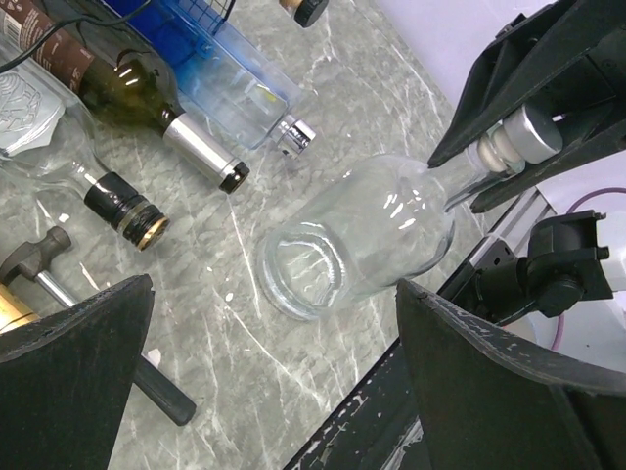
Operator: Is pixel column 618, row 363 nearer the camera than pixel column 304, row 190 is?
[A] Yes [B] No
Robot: [B] No
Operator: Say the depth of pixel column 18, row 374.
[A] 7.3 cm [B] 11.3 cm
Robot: [A] 7.3 cm
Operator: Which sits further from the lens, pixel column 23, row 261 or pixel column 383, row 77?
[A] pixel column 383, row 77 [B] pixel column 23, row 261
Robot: [A] pixel column 383, row 77
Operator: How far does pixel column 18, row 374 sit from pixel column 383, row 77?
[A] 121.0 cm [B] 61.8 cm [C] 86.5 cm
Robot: [B] 61.8 cm
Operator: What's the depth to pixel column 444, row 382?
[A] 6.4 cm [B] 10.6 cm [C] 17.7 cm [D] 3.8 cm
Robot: [B] 10.6 cm
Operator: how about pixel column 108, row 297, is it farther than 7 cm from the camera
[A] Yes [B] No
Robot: [A] Yes
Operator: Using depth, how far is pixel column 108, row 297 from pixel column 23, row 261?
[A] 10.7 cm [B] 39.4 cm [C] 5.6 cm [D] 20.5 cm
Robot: [D] 20.5 cm
